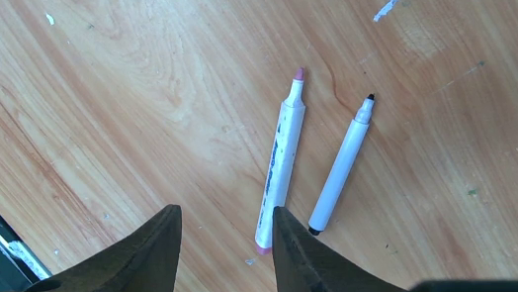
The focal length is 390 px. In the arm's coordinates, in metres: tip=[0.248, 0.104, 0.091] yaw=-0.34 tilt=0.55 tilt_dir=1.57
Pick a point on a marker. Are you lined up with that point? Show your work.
Marker: at (292, 109)
Spot straight below the gripper: (258, 153)
Error right in the picture ~ 0.018 m
Error up in the picture ~ 0.029 m
Picture right, in the arm's axes = (cos(yaw), sin(yaw)) = (cos(-0.34), sin(-0.34)) = (0.943, -0.333)
Picture up, in the arm's axes = (-sin(yaw), cos(yaw)) = (0.333, 0.943)
Move = error right * picture right + error up * picture up = 0.018 * (0.943, -0.333) + 0.029 * (0.333, 0.943) = (0.027, 0.021) m
New position = tip + move = (0.248, 0.104) + (0.027, 0.021) = (0.275, 0.125) m
Length of the move = sqrt(0.027**2 + 0.021**2) = 0.034 m
Lined up (within 0.02 m)? 0.034 >= 0.02, so no
